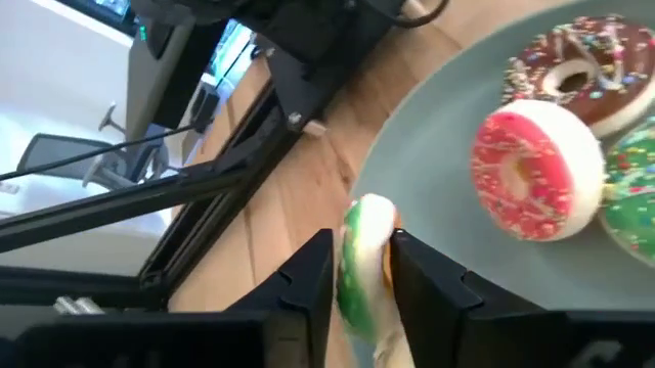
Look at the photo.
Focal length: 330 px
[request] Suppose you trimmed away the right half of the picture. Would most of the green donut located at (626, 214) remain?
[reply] no
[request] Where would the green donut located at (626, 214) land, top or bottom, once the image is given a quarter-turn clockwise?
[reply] bottom
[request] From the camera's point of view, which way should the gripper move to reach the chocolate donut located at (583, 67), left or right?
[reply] right
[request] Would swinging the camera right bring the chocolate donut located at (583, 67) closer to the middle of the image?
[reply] yes
